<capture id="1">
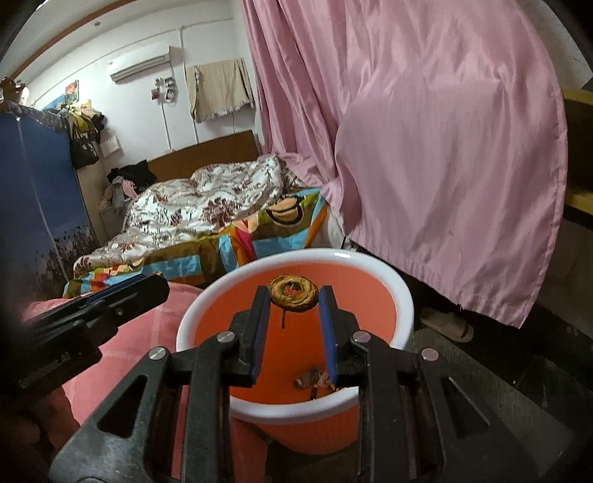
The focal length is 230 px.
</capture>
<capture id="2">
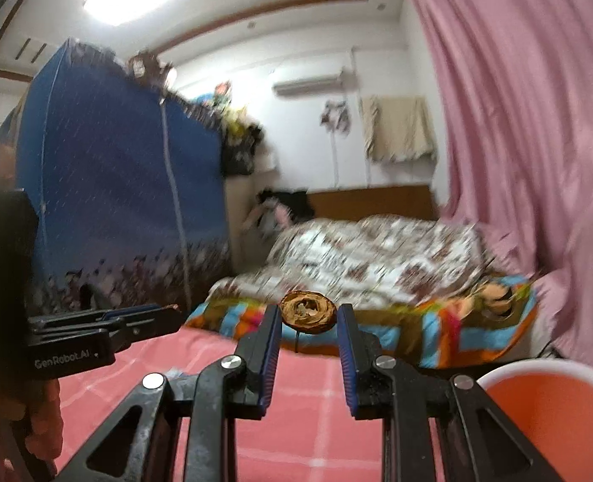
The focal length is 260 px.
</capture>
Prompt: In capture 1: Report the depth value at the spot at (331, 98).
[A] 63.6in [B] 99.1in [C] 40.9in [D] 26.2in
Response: C

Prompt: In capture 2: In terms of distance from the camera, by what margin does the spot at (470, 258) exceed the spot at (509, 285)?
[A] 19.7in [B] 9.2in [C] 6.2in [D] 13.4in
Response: B

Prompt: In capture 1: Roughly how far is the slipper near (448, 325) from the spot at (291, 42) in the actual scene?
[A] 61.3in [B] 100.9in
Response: A

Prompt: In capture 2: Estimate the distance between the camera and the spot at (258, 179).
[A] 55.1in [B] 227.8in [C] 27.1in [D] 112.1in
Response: D

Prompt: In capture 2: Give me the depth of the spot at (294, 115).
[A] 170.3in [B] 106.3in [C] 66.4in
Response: B

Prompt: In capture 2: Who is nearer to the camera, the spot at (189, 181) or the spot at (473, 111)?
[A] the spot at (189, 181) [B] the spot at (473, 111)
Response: B

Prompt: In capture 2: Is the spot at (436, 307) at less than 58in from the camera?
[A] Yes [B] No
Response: A

